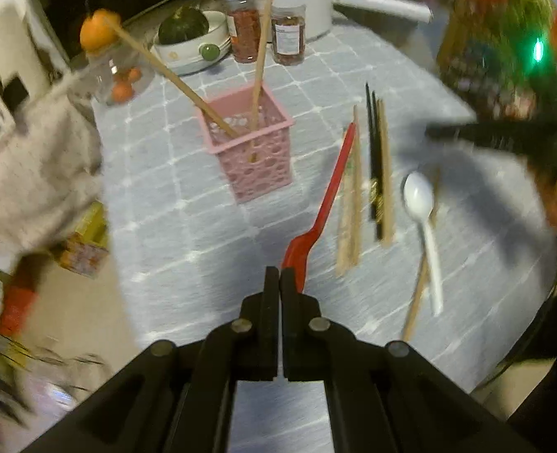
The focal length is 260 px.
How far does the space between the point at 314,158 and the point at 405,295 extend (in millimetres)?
191

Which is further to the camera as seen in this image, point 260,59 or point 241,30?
point 241,30

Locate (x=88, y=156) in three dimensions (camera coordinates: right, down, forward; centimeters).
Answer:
(-44.7, -15.7, 45.7)

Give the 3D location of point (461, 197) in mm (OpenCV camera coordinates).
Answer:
(234, -33, 263)

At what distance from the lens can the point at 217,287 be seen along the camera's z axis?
0.827 feet

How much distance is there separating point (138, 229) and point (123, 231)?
0.024m

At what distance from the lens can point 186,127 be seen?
1.111 feet

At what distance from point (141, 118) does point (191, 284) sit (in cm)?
29.9

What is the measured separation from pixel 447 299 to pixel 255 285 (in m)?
0.206

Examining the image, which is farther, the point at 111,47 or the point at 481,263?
the point at 111,47

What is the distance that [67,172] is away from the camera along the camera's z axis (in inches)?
17.18

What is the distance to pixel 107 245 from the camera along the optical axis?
1.958 feet

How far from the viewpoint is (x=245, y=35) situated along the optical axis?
1.113 feet

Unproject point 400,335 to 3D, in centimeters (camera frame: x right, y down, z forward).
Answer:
(12.0, 11.0, 21.6)

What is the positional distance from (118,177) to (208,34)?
0.918 ft

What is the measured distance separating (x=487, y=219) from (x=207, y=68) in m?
0.516

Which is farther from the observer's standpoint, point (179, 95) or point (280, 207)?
point (179, 95)

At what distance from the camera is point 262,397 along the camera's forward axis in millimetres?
205

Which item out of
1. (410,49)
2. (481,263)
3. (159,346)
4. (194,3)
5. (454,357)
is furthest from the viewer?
(410,49)

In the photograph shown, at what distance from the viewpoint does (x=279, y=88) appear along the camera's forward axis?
14.04 inches

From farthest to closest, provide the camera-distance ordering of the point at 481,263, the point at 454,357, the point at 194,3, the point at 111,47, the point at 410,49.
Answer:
the point at 410,49 → the point at 194,3 → the point at 111,47 → the point at 481,263 → the point at 454,357

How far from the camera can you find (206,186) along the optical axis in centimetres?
29.9

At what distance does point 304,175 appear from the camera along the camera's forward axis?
0.966 feet
